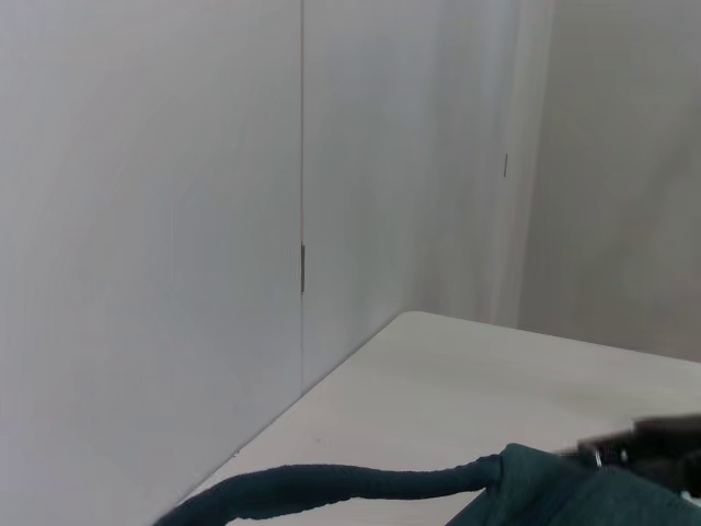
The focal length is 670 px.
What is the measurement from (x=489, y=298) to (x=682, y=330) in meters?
0.53

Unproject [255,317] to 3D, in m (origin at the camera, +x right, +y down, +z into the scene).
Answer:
(-0.067, 0.040, 0.514)

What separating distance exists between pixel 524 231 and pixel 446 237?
25.23 inches

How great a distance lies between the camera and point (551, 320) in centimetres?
165.1

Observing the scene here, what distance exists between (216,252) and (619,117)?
1.26 meters

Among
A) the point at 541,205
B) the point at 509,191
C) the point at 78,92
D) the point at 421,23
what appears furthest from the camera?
the point at 541,205

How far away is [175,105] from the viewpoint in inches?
15.55

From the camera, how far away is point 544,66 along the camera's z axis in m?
1.45

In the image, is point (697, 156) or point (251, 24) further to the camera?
point (697, 156)

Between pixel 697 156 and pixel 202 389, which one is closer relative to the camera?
pixel 202 389

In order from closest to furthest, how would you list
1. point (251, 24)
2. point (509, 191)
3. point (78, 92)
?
point (78, 92), point (251, 24), point (509, 191)

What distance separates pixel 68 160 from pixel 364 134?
0.35 metres

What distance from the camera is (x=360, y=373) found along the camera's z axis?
26.28 inches

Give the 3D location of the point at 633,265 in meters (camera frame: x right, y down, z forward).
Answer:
(0.658, -0.001, 1.524)

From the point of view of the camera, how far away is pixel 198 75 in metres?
0.41

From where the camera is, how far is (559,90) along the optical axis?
1.52 metres

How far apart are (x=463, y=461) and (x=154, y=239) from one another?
0.29 metres

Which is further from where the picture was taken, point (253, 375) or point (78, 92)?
point (253, 375)

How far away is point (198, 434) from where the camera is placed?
1.550ft

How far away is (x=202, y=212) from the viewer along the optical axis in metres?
0.43

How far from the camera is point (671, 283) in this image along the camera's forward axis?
1493 mm

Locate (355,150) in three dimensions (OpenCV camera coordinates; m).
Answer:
(0.012, -0.109, 0.627)

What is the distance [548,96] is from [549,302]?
49.1 centimetres
